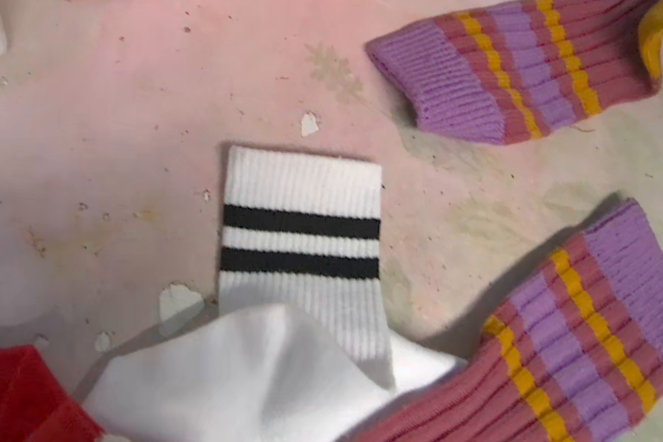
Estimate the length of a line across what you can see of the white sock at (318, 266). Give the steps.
Actual size ≈ 7.0 cm
Opposite edges: (220, 260), (378, 271)
Size in pixels = √((378 − 220)² + (271 − 260)²) = 158 px
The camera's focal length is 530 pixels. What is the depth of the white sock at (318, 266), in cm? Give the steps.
Depth = focal length × actual size / size in pixels = 530 × 7.0 / 158 = 23.5 cm
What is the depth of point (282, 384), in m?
0.199
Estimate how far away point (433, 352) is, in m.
0.223
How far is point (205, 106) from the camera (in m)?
0.248
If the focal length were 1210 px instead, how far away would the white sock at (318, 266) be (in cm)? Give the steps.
Depth = focal length × actual size / size in pixels = 1210 × 7.0 / 158 = 53.6 cm
